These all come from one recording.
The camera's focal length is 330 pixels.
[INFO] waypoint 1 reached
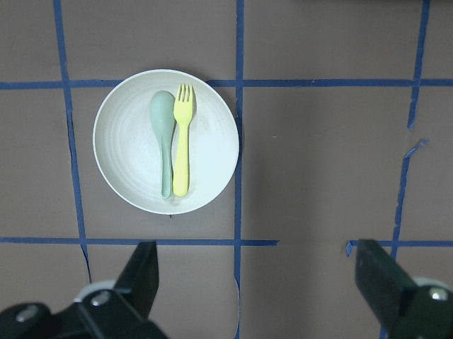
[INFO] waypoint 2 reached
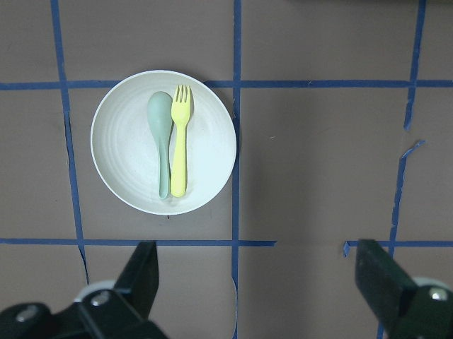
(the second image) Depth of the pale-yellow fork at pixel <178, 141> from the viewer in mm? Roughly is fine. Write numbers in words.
four hundred fifty-nine millimetres

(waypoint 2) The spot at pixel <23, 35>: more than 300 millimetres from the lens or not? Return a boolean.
true

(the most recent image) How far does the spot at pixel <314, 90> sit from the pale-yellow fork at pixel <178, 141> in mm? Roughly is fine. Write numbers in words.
one hundred ninety-nine millimetres

